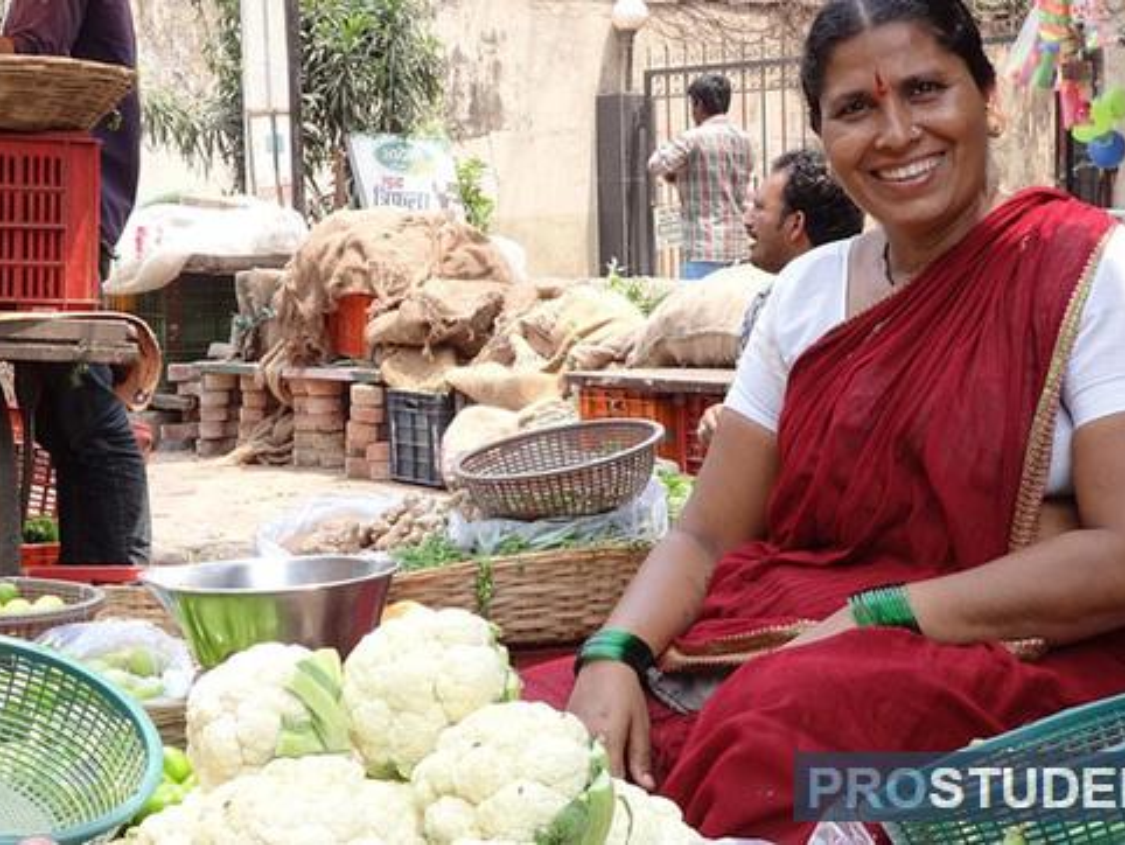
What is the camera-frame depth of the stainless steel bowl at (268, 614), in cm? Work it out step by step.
Edges: (144, 584), (394, 560)
Real size parallel to the image plane ≈ 37.3 cm
Apparent size = √((394 - 144)² + (584 - 560)²) = 251 px
Focal length ≈ 2030 px
Distance = focal length × real size / apparent size = 2030 × 37.3 / 251 = 301.7 cm
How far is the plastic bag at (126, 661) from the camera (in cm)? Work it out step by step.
Edges: (55, 627), (181, 700)
Real size parallel to the image plane ≈ 25.4 cm
Apparent size = √((181 - 55)² + (700 - 627)²) = 146 px
Distance = focal length × real size / apparent size = 2030 × 25.4 / 146 = 353.2 cm
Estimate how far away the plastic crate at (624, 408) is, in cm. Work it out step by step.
Edges: (576, 394), (684, 447)
Real size parallel to the image plane ≈ 43.9 cm
Apparent size = √((684 - 576)² + (447 - 394)²) = 120 px
Distance = focal length × real size / apparent size = 2030 × 43.9 / 120 = 742.6 cm
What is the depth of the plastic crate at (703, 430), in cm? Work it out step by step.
Edges: (704, 395), (694, 475)
Real size parallel to the image plane ≈ 28.2 cm
Apparent size = √((704 - 694)² + (475 - 395)²) = 81 px
Distance = focal length × real size / apparent size = 2030 × 28.2 / 81 = 706.7 cm
